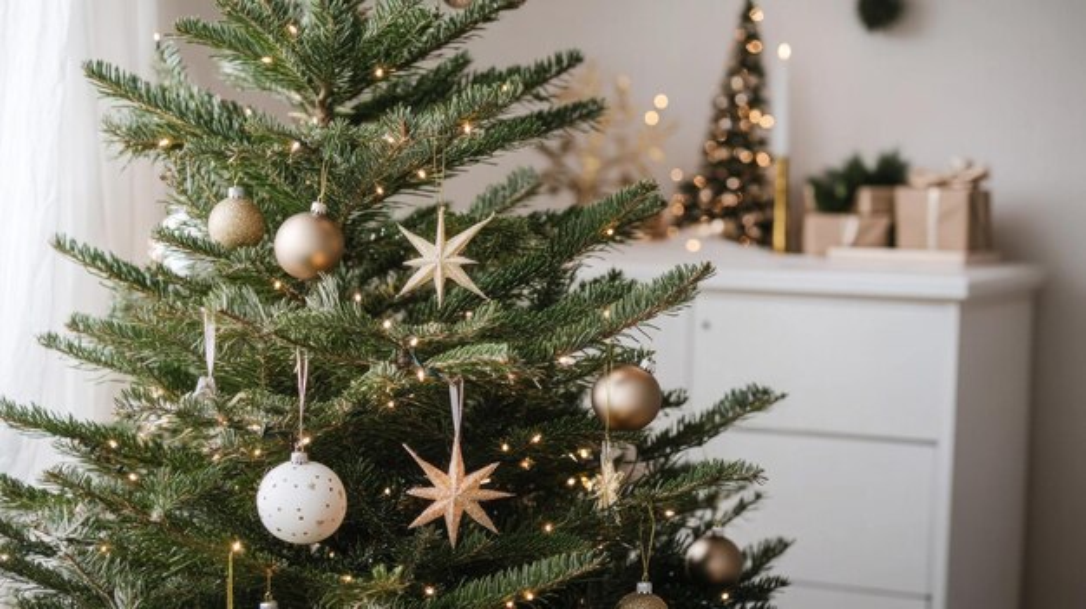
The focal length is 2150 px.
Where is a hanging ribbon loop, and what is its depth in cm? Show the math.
Pixel: (209, 356)
Edges: (207, 396), (210, 309)
Apparent span = √((210 - 207)² + (396 - 309)²) = 87 px
True span ≈ 8.0 cm
Distance from the camera = focal length · true span / apparent span = 2150 · 8.0 / 87 = 197.7 cm
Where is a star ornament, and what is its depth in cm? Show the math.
Pixel: (455, 493)
Edges: (405, 446), (497, 528)
Apparent span = √((497 - 405)² + (528 - 446)²) = 123 px
True span ≈ 11.2 cm
Distance from the camera = focal length · true span / apparent span = 2150 · 11.2 / 123 = 195.8 cm
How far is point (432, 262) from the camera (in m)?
1.97
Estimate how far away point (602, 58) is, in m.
4.12
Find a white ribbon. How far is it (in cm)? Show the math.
Pixel: (302, 392)
Edges: (300, 347), (302, 450)
Apparent span = √((302 - 300)² + (450 - 347)²) = 103 px
True span ≈ 9.3 cm
Distance from the camera = focal length · true span / apparent span = 2150 · 9.3 / 103 = 194.1 cm
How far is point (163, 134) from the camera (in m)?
2.04
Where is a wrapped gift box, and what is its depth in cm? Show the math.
Pixel: (942, 219)
Edges: (894, 214), (991, 222)
Apparent span = √((991 - 894)² + (222 - 214)²) = 97 px
True span ≈ 16.3 cm
Distance from the camera = focal length · true span / apparent span = 2150 · 16.3 / 97 = 361.3 cm
